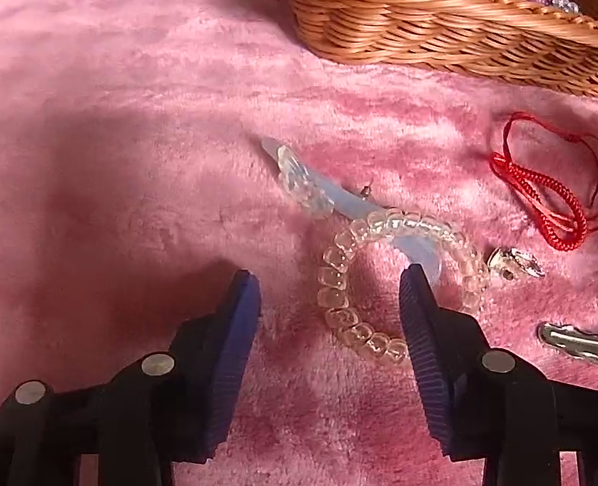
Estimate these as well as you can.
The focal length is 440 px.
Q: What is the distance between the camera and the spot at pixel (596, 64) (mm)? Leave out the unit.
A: 188
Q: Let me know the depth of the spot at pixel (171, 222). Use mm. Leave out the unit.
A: 139
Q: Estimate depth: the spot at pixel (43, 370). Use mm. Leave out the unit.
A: 107
